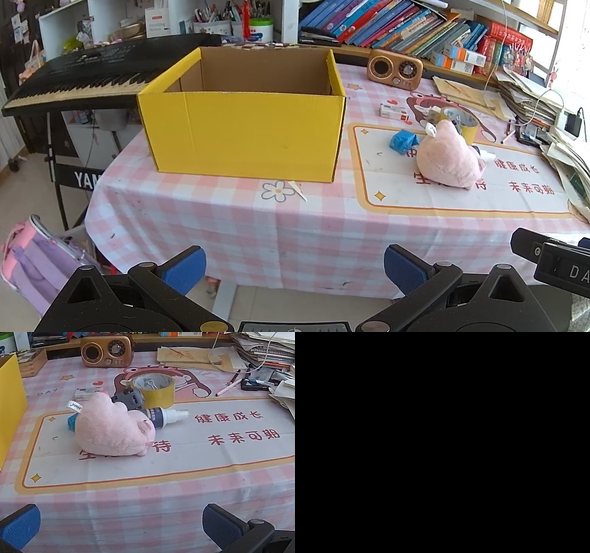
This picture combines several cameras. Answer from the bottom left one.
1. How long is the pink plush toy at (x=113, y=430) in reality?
Around 10.5 cm.
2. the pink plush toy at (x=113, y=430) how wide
Around 7.3 cm.
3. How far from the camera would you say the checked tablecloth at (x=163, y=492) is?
Around 29.9 cm.
